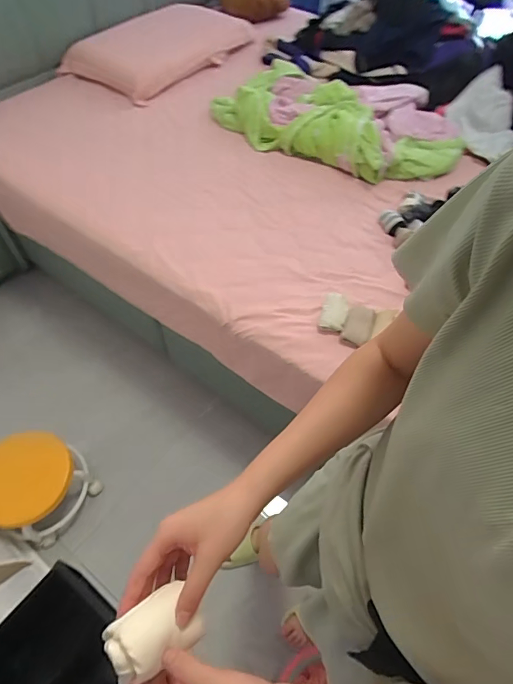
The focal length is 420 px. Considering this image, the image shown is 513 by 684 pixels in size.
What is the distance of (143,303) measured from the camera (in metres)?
1.331

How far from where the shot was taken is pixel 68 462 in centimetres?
120.0

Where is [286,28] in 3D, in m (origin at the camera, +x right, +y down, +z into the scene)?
(0.141, -1.475, 1.983)

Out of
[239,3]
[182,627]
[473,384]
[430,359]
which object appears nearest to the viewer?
[473,384]

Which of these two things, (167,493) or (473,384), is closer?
(473,384)

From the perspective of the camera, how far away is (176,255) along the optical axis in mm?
1123

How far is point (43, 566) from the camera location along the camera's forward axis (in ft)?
3.795

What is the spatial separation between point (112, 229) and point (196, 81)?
0.958m

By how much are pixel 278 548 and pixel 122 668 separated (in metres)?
0.457

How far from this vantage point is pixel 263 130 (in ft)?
4.651

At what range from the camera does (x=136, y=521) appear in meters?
1.366

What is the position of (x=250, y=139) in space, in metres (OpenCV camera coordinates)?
(-0.021, -0.710, 1.475)

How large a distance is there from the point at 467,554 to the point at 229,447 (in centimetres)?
126.4

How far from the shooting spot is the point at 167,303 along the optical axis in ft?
3.995

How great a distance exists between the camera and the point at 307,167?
1413mm

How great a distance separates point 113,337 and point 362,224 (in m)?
0.997

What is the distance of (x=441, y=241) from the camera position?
0.307m

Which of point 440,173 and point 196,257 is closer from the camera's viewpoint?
point 196,257

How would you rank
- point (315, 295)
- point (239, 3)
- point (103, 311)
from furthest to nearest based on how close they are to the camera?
point (239, 3)
point (103, 311)
point (315, 295)

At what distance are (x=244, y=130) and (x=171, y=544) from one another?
1.514 m

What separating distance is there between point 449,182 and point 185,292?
0.916 meters

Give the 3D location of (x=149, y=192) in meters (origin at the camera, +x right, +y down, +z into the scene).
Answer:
(-0.343, -0.478, 1.346)

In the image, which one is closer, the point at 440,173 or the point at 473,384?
the point at 473,384
